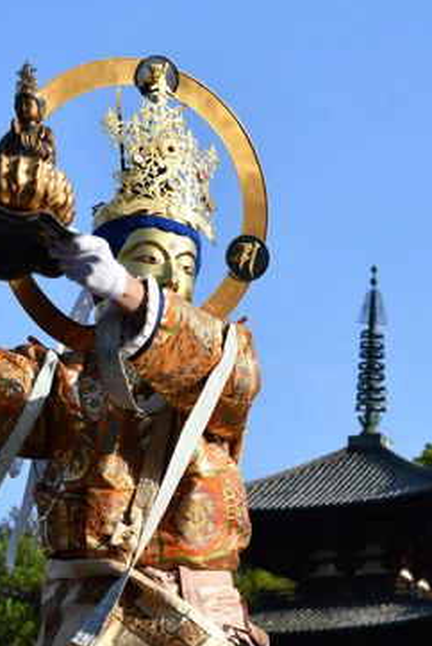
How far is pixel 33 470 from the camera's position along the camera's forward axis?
4.90 metres

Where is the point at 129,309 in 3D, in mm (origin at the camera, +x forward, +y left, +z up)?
(4033, 247, 38)

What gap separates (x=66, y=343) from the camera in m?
4.93

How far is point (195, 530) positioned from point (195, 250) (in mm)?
984

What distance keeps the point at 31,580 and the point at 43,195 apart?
30.0 m

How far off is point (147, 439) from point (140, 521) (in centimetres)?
32

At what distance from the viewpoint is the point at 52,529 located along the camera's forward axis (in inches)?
174

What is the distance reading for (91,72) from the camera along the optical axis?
508 cm

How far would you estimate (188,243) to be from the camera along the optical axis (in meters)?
4.80

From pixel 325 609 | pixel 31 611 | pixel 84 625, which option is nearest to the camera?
pixel 84 625

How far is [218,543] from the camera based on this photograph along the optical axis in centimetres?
449

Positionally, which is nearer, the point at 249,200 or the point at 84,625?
the point at 84,625

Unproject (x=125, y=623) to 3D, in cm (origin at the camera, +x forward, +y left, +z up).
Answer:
(432, 28, -93)

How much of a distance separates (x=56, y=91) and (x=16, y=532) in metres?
1.56

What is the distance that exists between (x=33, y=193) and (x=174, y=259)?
102cm

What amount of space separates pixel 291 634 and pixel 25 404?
20383 mm

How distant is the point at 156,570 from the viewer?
4417 mm

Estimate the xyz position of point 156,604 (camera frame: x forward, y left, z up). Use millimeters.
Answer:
(4312, 185, -866)

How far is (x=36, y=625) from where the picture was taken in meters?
31.1

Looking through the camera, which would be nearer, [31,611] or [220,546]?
[220,546]

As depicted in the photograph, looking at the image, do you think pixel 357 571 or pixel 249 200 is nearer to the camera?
pixel 249 200

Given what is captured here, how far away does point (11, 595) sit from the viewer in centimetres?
3344

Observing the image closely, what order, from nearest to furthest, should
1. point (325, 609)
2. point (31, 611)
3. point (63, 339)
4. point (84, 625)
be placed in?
point (84, 625)
point (63, 339)
point (325, 609)
point (31, 611)
